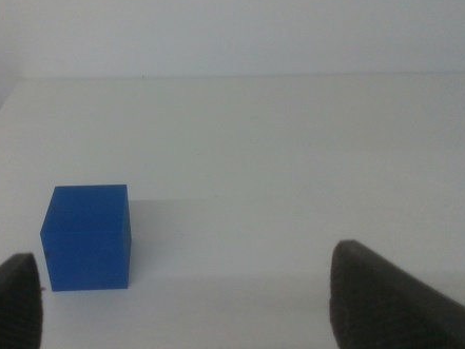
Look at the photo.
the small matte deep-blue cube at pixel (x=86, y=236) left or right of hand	left
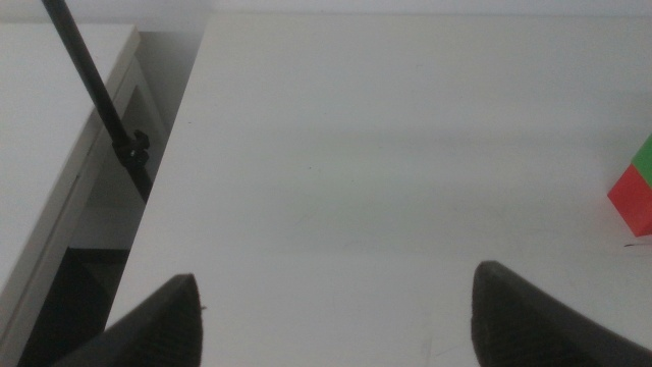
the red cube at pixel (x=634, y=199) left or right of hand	right
